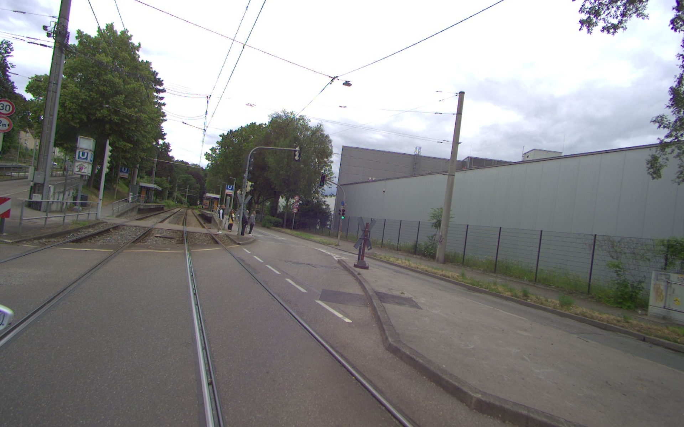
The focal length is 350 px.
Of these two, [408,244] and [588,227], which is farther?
[408,244]

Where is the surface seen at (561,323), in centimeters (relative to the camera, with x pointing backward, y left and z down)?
(-936, -579, 258)

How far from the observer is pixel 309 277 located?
9.88 metres

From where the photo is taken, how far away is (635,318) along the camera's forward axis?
11.6 m

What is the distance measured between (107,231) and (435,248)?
62.9 ft

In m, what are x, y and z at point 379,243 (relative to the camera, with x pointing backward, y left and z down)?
(-31.56, -3.27, 1.81)

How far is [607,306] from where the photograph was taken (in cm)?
1360

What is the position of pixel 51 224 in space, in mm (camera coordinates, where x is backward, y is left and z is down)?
(-12876, 10698, 54)

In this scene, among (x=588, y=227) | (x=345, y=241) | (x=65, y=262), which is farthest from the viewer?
(x=345, y=241)

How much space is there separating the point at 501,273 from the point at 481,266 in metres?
1.61

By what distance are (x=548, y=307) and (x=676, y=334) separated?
317 cm

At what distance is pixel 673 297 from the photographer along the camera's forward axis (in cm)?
1184

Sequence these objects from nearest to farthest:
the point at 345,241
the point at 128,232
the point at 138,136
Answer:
the point at 128,232 → the point at 138,136 → the point at 345,241

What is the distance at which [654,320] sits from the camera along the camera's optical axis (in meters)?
11.7

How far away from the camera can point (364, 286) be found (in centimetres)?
925

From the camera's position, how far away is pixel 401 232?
3443cm

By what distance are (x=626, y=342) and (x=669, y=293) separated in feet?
18.8

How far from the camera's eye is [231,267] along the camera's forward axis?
939 cm

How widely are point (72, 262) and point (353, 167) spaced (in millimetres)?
44215

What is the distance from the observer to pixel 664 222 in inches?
616

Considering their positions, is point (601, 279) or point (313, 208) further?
point (313, 208)

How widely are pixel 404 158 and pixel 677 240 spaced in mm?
38504

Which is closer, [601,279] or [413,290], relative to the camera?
[413,290]
